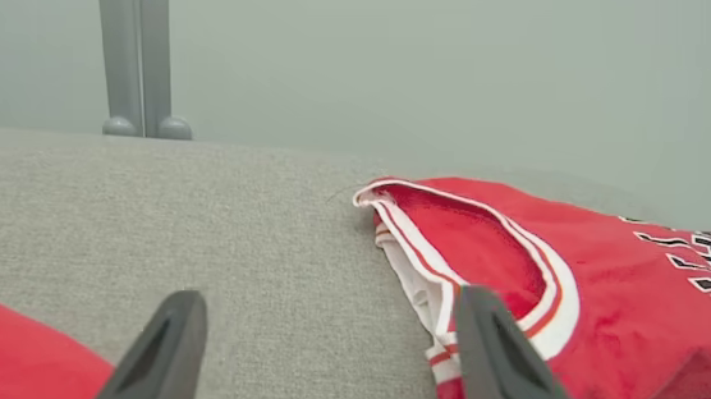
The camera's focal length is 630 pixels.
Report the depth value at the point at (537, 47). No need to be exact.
777 mm

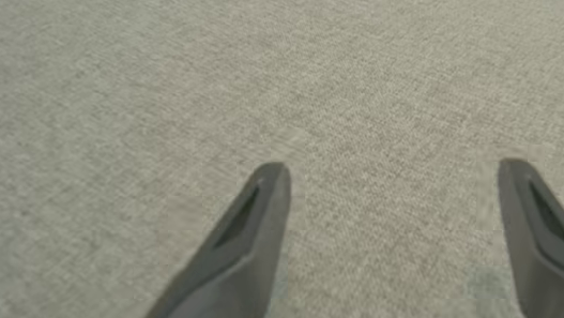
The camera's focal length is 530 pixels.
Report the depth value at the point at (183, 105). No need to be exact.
162 mm

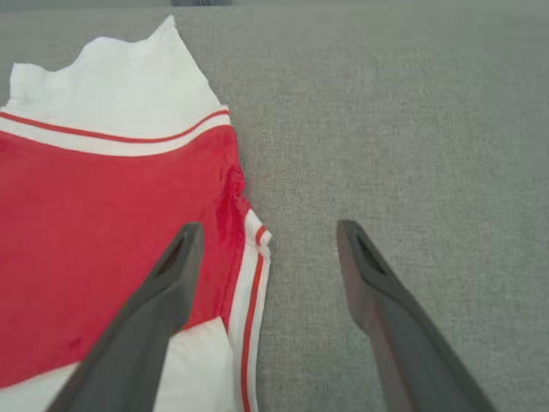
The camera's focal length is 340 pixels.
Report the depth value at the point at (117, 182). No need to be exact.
201 mm

